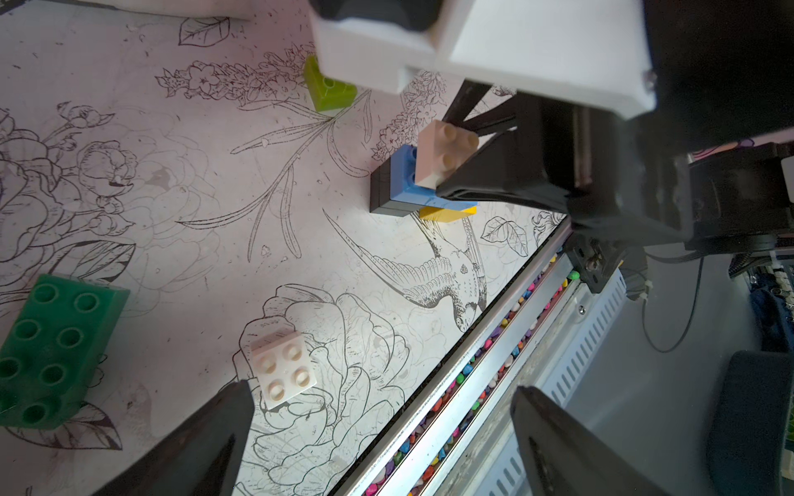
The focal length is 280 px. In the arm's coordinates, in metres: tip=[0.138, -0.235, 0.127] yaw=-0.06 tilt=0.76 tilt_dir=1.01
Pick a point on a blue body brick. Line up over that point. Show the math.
Blue body brick: at (404, 176)
Where the gripper would land: (316, 348)
Error right in the picture: about 0.040 m
Error up in the picture: about 0.106 m
Picture right, in the arm's axes = (cos(yaw), sin(yaw)) = (cos(-0.06), sin(-0.06)) = (0.998, -0.060)
Picture up, in the arm's axes = (-sin(yaw), cos(yaw)) = (0.060, 0.998)
Move = error right * picture right + error up * picture up = 0.040 * (0.998, -0.060) + 0.106 * (0.060, 0.998) = (0.046, 0.103) m
Target = tip + move = (0.138, -0.235) + (0.046, 0.103) = (0.184, -0.132) m
Distance to move = sqrt(0.046^2 + 0.103^2) = 0.113 m
Lined up to begin with (within 0.02 m)? 0.113 >= 0.02, so no
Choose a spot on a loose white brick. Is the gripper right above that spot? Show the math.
Loose white brick: at (284, 370)
Where the gripper would land: (316, 348)
Error right in the picture: about -0.024 m
Error up in the picture: about -0.008 m
Picture right, in the arm's axes = (cos(yaw), sin(yaw)) = (cos(-0.06), sin(-0.06)) = (0.998, -0.060)
Picture up, in the arm's axes = (-sin(yaw), cos(yaw)) = (0.060, 0.998)
Move = error right * picture right + error up * picture up = -0.024 * (0.998, -0.060) + (-0.008) * (0.060, 0.998) = (-0.024, -0.007) m
Target = tip + move = (0.138, -0.235) + (-0.024, -0.007) = (0.114, -0.242) m
Distance to move = sqrt((-0.024)^2 + (-0.007)^2) = 0.025 m
Lined up (within 0.02 m)? 0.025 >= 0.02, so no
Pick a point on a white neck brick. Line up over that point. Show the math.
White neck brick: at (447, 149)
Where the gripper would land: (316, 348)
Error right in the picture: about 0.050 m
Error up in the picture: about 0.110 m
Picture right, in the arm's axes = (cos(yaw), sin(yaw)) = (cos(-0.06), sin(-0.06)) = (0.998, -0.060)
Picture up, in the arm's axes = (-sin(yaw), cos(yaw)) = (0.060, 0.998)
Move = error right * picture right + error up * picture up = 0.050 * (0.998, -0.060) + 0.110 * (0.060, 0.998) = (0.057, 0.107) m
Target = tip + move = (0.138, -0.235) + (0.057, 0.107) = (0.195, -0.128) m
Distance to move = sqrt(0.057^2 + 0.107^2) = 0.121 m
Lined up to begin with (within 0.02 m)? 0.121 >= 0.02, so no
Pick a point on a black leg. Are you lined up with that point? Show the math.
Black leg: at (381, 193)
Where the gripper would land: (316, 348)
Error right in the picture: about 0.039 m
Error up in the picture: about 0.107 m
Picture right, in the arm's axes = (cos(yaw), sin(yaw)) = (cos(-0.06), sin(-0.06)) = (0.998, -0.060)
Picture up, in the arm's axes = (-sin(yaw), cos(yaw)) = (0.060, 0.998)
Move = error right * picture right + error up * picture up = 0.039 * (0.998, -0.060) + 0.107 * (0.060, 0.998) = (0.045, 0.104) m
Target = tip + move = (0.138, -0.235) + (0.045, 0.104) = (0.183, -0.131) m
Distance to move = sqrt(0.045^2 + 0.104^2) = 0.113 m
Lined up (within 0.02 m)? 0.113 >= 0.02, so no
